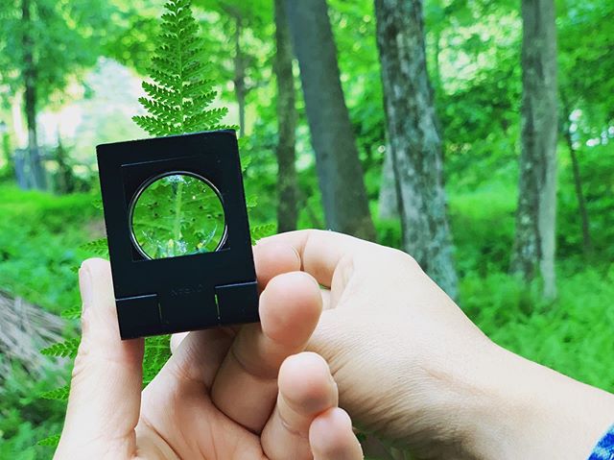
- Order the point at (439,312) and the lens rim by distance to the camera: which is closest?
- The lens rim.
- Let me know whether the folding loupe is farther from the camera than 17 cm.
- Yes.
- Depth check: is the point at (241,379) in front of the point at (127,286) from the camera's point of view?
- No.
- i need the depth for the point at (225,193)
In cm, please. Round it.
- ~25 cm.
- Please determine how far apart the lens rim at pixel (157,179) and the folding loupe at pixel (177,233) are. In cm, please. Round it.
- ~2 cm.
